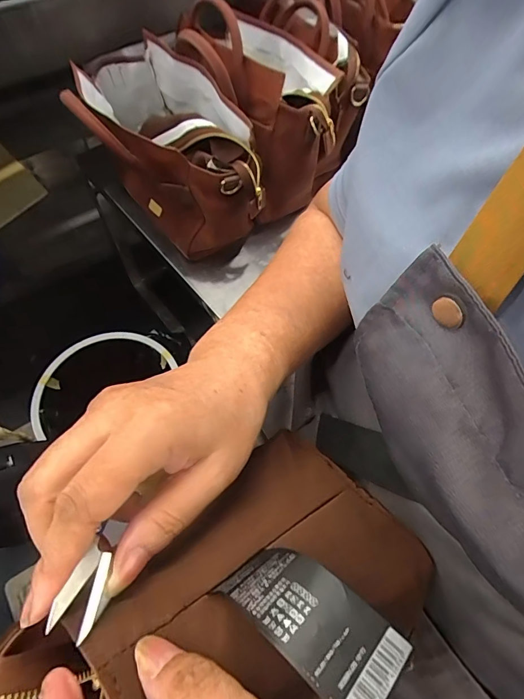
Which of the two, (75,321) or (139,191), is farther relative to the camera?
(75,321)

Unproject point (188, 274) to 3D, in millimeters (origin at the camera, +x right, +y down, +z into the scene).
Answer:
(-111, -114, 607)

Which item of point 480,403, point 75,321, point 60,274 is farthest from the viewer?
point 75,321

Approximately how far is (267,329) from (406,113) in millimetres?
136

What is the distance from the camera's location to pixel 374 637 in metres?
0.150

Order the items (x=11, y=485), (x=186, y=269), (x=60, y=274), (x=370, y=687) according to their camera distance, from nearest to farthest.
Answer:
(x=370, y=687), (x=11, y=485), (x=186, y=269), (x=60, y=274)

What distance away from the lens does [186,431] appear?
0.176m

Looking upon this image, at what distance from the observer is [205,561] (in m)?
0.195

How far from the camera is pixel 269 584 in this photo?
0.169 metres

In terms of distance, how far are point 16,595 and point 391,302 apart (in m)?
0.871

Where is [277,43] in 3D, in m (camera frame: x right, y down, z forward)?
(0.023, -0.448, 0.586)

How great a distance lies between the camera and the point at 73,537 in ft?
0.503

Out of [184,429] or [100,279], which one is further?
[100,279]

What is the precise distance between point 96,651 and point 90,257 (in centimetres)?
100.2

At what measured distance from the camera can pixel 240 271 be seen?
0.614 m

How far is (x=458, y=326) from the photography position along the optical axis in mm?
168

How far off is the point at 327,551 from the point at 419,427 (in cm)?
8.3

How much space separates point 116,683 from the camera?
144 millimetres

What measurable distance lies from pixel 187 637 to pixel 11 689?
0.072m

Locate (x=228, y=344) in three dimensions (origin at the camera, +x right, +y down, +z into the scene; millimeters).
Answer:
(-20, -3, 240)

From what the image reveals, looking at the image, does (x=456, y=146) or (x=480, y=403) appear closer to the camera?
(x=480, y=403)

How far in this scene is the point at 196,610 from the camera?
174mm

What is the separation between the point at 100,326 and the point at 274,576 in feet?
3.819
